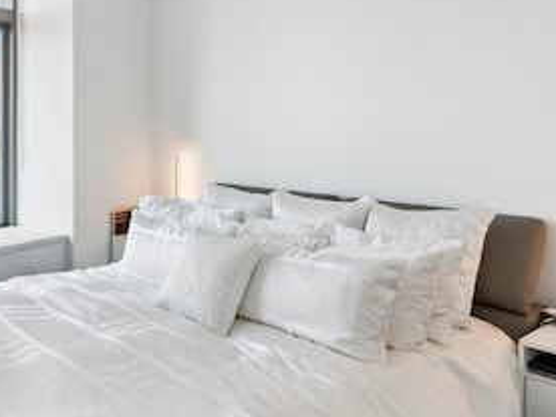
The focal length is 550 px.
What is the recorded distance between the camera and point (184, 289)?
95.5 inches

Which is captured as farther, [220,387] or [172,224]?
[172,224]

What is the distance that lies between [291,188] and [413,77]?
38.7 inches

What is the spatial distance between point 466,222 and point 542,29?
0.95 meters

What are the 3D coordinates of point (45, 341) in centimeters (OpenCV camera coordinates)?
(-87, 50, 199)

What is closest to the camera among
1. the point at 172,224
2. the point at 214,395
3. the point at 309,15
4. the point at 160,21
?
the point at 214,395

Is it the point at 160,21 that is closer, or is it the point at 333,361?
the point at 333,361

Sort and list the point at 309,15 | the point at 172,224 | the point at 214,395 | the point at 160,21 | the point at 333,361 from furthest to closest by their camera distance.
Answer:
1. the point at 160,21
2. the point at 309,15
3. the point at 172,224
4. the point at 333,361
5. the point at 214,395

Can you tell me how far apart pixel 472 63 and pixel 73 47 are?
2.43 m

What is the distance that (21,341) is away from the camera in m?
1.96

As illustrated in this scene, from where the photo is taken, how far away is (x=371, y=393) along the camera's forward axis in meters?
2.00

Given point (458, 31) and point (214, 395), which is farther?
point (458, 31)

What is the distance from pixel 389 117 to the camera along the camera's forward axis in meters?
3.26

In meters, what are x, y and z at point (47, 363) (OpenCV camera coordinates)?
(-0.78, 0.53, 1.82)

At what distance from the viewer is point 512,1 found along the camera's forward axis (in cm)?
288

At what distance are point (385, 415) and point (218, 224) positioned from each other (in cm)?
131

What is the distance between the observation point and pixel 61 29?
11.8ft

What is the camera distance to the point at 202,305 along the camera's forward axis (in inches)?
92.6

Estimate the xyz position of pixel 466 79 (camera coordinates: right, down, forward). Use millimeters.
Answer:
(896, -663, 3028)

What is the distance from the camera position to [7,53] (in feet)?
12.6

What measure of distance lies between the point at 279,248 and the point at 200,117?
1.79 metres

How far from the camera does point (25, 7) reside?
12.5 ft

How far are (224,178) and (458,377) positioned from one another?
2.01 m
